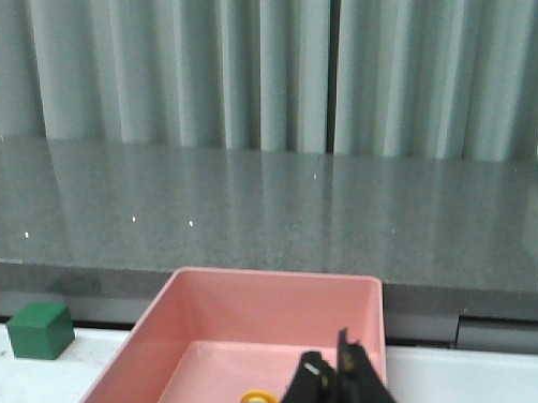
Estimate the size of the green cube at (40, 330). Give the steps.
Real size ≈ 6.5 cm
Endpoints: (40, 302), (40, 358)
Size in pixels = 358 - 302 = 56 px
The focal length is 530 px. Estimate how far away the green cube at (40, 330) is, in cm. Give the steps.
Distance from the camera = focal length × real size / size in pixels = 530 × 6.5 / 56 = 61.5 cm
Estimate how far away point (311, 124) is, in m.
1.19
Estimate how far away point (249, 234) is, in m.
0.74
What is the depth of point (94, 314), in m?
0.67
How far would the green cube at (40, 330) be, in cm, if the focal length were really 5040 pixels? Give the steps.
Distance from the camera = focal length × real size / size in pixels = 5040 × 6.5 / 56 = 585.0 cm
